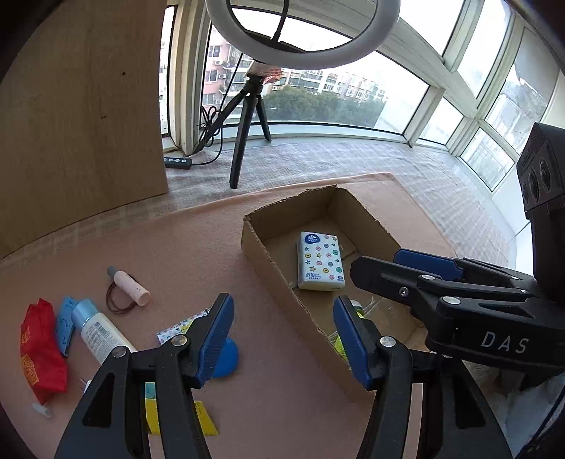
- spatial distance the spot at <210, 364> to the spot at <233, 168> (mm): 321
- depth gap the spot at <328, 115> vs the spot at <322, 393> (mm): 356
- farther target (the spot at <233, 168>, the spot at <186, 320>): spot at <233, 168>
- nearer to lens (the spot at <210, 364> / the spot at <369, 138>): spot at <210, 364>
- viewer distance to the spot at <361, 142> (mm): 616
